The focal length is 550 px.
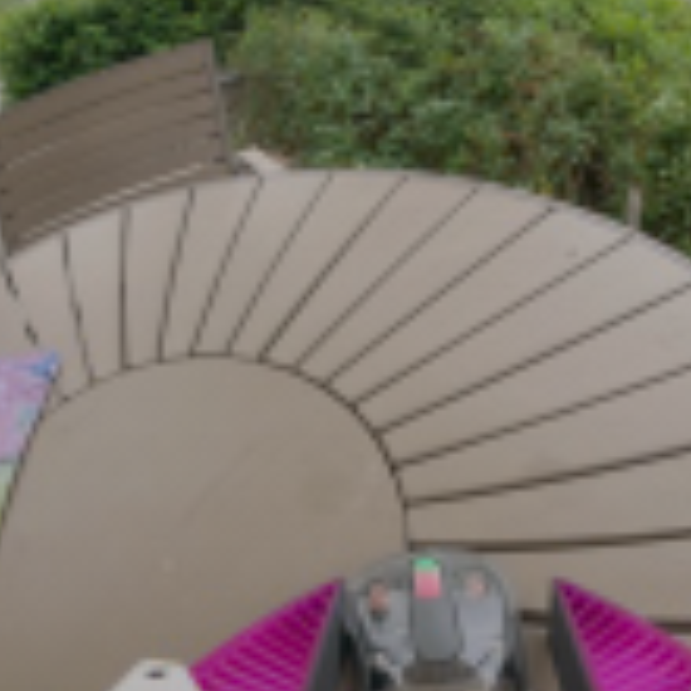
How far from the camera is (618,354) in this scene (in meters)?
0.296

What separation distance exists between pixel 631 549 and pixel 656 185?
5.099 feet

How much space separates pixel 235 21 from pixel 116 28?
2.773 feet

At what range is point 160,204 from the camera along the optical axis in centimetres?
53.5

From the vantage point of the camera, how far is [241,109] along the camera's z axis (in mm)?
2787

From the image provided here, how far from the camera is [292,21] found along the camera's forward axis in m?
2.475

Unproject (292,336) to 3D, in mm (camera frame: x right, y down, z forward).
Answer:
(-34, -6, 340)

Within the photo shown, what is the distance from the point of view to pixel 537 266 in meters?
0.376

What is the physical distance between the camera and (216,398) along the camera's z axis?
30.5 cm

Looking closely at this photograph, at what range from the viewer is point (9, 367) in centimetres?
35.0

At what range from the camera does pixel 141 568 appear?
22.5 cm

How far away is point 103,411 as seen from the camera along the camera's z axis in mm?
307

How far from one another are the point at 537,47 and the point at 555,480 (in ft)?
6.391

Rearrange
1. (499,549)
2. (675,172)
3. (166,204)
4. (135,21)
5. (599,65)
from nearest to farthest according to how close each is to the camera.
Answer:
(499,549) → (166,204) → (675,172) → (599,65) → (135,21)

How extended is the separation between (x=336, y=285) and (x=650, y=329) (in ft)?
0.695

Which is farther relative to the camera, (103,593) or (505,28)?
(505,28)

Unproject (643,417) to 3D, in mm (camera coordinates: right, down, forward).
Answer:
(155, 37, 257)

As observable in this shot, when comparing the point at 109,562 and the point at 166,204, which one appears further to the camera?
the point at 166,204

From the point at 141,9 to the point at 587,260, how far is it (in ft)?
11.386

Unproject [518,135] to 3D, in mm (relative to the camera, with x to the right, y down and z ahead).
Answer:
(566, -738, 1737)

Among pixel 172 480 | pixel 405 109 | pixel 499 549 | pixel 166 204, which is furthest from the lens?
pixel 405 109

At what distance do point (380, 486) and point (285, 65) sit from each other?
2659 mm

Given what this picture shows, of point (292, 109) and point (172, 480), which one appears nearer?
point (172, 480)
